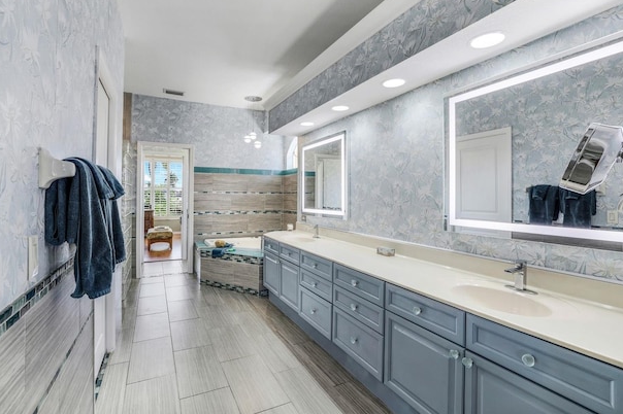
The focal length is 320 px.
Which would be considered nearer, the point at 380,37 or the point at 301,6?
the point at 380,37

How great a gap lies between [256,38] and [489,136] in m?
2.37

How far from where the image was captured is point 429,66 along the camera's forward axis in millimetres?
2078

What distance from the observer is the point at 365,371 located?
2.27 meters

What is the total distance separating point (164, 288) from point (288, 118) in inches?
114

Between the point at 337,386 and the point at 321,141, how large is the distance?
2.62 m

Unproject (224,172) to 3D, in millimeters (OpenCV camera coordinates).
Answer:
(-1506, -599, 5486)

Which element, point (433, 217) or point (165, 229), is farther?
point (165, 229)

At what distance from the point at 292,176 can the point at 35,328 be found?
460 centimetres

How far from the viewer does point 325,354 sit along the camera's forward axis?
8.88 feet

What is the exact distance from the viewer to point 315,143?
4032 millimetres

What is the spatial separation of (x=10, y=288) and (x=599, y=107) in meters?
2.36

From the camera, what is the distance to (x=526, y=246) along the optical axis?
1814mm

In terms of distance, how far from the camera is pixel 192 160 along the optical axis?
5.25 metres

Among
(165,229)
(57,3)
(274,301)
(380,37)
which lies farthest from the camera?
(165,229)

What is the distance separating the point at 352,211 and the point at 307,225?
0.99 meters

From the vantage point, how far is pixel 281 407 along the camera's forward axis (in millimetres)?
2042

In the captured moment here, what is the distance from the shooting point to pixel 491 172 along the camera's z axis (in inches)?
79.1

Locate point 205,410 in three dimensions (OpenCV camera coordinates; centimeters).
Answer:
(-66, 128, 200)

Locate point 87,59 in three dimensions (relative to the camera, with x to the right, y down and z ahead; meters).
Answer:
(-1.15, -0.76, 1.61)

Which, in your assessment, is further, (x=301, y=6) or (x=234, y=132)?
(x=234, y=132)

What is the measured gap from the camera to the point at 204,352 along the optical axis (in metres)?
2.71

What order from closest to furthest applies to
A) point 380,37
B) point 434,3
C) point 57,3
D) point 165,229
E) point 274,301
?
point 57,3 → point 434,3 → point 380,37 → point 274,301 → point 165,229
